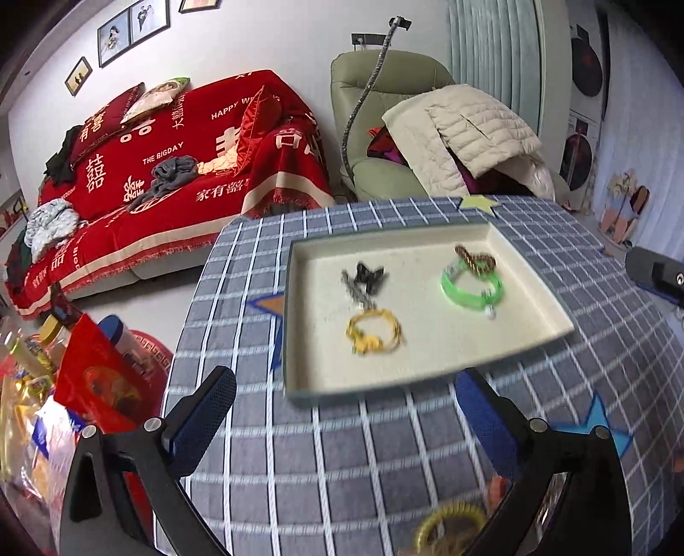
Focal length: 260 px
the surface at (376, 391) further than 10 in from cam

no

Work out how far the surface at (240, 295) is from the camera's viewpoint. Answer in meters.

0.310

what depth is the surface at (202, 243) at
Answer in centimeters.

95.3

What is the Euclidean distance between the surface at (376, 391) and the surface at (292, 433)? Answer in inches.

3.0

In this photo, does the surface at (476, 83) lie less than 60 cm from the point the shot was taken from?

no

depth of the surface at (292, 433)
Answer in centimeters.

18.9

